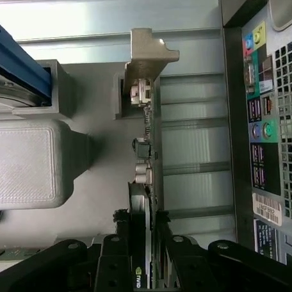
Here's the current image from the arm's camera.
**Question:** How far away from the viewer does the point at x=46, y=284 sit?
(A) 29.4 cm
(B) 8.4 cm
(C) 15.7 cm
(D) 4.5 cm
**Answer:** (B)

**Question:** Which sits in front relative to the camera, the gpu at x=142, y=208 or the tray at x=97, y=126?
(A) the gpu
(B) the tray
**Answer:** (A)

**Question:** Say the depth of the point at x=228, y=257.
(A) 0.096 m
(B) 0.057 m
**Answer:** (A)

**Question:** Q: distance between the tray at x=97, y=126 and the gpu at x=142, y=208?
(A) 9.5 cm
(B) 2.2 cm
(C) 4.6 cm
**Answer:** (A)

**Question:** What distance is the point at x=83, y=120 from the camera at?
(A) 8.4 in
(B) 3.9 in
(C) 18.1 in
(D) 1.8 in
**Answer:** (A)

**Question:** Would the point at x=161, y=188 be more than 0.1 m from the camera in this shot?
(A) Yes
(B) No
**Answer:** (A)

